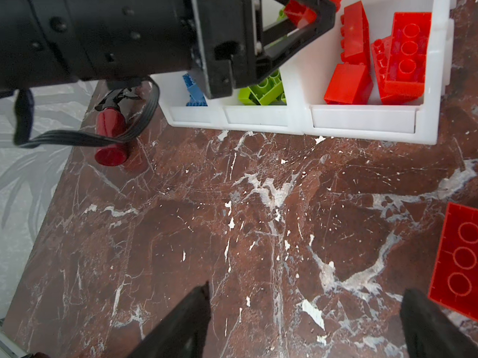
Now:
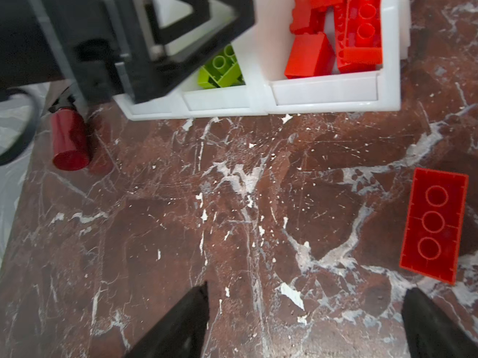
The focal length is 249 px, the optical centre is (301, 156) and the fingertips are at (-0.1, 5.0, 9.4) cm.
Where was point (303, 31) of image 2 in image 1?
[345, 60]
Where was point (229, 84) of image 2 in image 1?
[269, 103]
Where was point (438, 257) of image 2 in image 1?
[468, 294]
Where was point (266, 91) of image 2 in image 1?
[305, 113]
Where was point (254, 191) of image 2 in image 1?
[283, 205]
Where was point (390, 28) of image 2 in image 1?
[434, 67]
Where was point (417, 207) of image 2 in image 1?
[448, 241]
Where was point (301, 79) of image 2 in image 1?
[341, 106]
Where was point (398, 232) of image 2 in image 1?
[426, 264]
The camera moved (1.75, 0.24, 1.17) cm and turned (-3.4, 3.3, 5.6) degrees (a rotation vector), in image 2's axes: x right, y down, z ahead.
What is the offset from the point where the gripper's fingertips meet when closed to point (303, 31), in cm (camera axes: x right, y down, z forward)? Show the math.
In image 1: (345, 60)
Lens distortion: small
Corrected for the turn = (345, 60) rotated by (3.4, -3.3, -5.6) degrees = (321, 40)
Shift in x = 321 − 303 = 18 px
Pixels from centre = 321 − 301 = 20 px
Depth = (focal length × move right − pixels from centre × move ahead) ÷ shift = (249 × 1.75 − 20 × 1.17) ÷ 18 = (435.75 − 23.4) ÷ 18 = 412.35 ÷ 18 = 22.9 cm
Right of the camera ≈ 0.2 cm
Down from the camera ≈ -10.8 cm
Offset = (right, down, depth) − fingertips = (0.2, -10.8, 22.9) − (-0.1, 5.0, 9.4) = (0.3, -15.8, 13.5) cm
Between the fingers? no
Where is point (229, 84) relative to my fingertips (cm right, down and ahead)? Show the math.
In image 1: (269, 103)
Lens distortion: small
Corrected for the turn = (269, 103) rotated by (3.4, -3.3, -5.6) degrees = (248, 91)
Shift in x = 248 − 229 = 19 px
Pixels from centre = 248 − 301 = -53 px
Depth = (focal length × move right − pixels from centre × move ahead) ÷ shift = (249 × 1.75 − (-53) × 1.17) ÷ 19 = (435.75 − (-62.01)) ÷ 19 = 497.76 ÷ 19 = 26.2 cm
Right of the camera ≈ -7.6 cm
Down from the camera ≈ -7.1 cm
Offset = (right, down, depth) − fingertips = (-7.6, -7.1, 26.2) − (-0.1, 5.0, 9.4) = (-7.5, -12.1, 16.8) cm
Between the fingers? no
